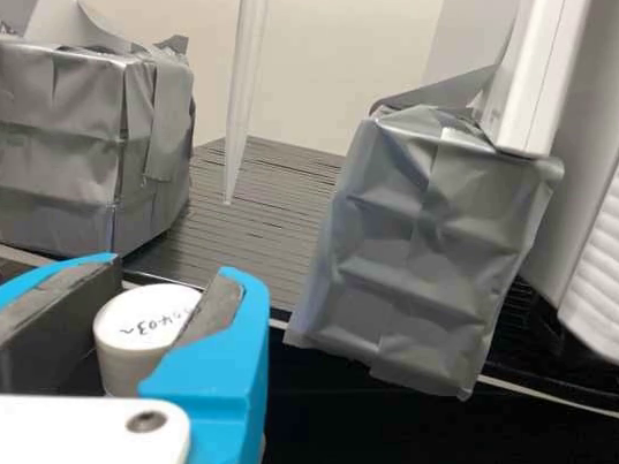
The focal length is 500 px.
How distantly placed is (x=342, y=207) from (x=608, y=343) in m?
0.121

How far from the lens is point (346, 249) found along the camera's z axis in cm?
23.2

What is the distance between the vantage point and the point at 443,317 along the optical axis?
0.233 m

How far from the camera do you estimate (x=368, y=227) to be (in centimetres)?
22.7

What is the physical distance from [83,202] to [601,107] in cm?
26.0

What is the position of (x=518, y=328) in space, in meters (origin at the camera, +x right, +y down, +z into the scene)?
(0.125, 0.058, 0.302)

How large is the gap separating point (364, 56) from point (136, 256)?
0.537m

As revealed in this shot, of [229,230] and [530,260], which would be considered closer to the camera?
[530,260]

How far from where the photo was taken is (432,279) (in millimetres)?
228

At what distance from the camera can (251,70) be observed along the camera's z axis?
0.222 metres

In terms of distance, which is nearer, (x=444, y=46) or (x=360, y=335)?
(x=360, y=335)

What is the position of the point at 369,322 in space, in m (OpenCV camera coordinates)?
(0.029, 0.044, 0.242)

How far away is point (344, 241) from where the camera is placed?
23.1cm

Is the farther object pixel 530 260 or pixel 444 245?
pixel 530 260

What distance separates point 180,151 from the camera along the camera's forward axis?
33.0 centimetres

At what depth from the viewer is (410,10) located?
2.308ft

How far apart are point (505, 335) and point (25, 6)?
0.322 meters
